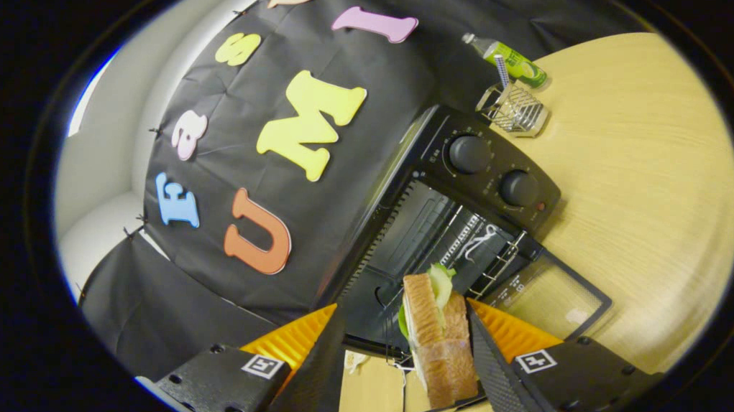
Q: Need depth of the toaster oven at (466, 203) from the camera. Answer in mm.
A: 180 mm
Q: Need depth of the green plastic bottle at (512, 59) from the camera. Answer in mm.
A: 273 mm
Q: Need depth of the surface at (532, 242) from the camera. Answer in mm.
A: 161 mm
Q: Need depth of the surface at (307, 329) from the camera. Answer in mm.
A: 108 mm
